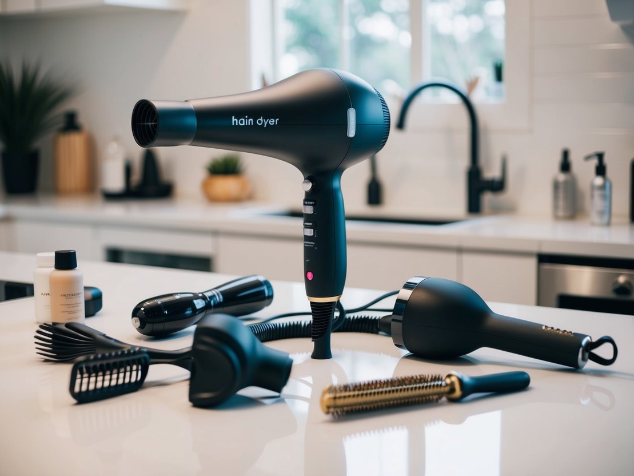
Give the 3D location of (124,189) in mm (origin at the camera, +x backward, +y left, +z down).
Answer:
(-3260, 853, -214)

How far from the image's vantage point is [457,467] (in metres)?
0.63

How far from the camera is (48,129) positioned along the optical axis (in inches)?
147

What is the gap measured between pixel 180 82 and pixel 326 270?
8.42 ft

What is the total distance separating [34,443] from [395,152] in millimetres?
2264

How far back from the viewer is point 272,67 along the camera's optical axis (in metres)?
3.20

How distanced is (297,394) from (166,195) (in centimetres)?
261

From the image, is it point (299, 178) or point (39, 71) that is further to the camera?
point (39, 71)

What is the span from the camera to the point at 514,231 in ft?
7.04

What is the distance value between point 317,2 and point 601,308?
5.79ft

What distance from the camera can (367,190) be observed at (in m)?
2.86

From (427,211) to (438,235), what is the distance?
2.01 feet

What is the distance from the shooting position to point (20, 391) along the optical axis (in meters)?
0.84

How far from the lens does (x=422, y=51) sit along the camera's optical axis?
9.17ft

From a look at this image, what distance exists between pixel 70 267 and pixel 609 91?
196 centimetres

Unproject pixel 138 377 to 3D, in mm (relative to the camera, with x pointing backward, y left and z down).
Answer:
(-821, 199, 155)

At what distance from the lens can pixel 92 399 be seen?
795 millimetres

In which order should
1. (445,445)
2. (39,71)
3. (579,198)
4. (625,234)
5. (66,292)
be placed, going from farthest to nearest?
(39,71) > (579,198) > (625,234) > (66,292) > (445,445)

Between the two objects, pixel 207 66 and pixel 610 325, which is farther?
pixel 207 66

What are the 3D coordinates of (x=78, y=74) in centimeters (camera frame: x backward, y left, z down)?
(-364, 118, -81)

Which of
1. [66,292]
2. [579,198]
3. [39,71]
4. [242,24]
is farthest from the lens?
[39,71]

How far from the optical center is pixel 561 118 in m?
2.51

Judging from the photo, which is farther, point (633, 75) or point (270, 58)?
point (270, 58)
